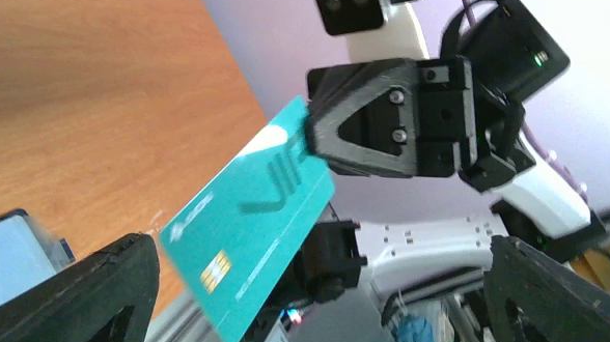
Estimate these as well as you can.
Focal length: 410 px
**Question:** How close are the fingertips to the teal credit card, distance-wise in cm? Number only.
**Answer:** 5.5

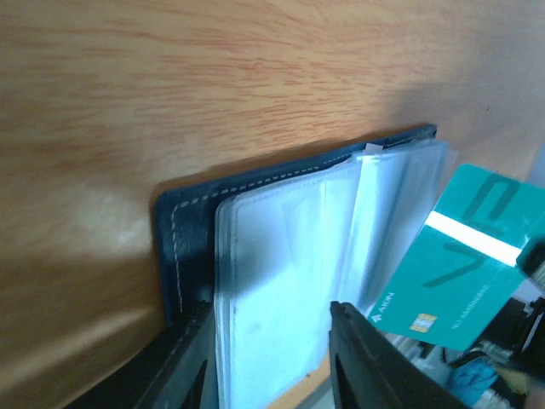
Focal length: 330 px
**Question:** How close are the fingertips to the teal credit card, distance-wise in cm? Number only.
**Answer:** 9.7

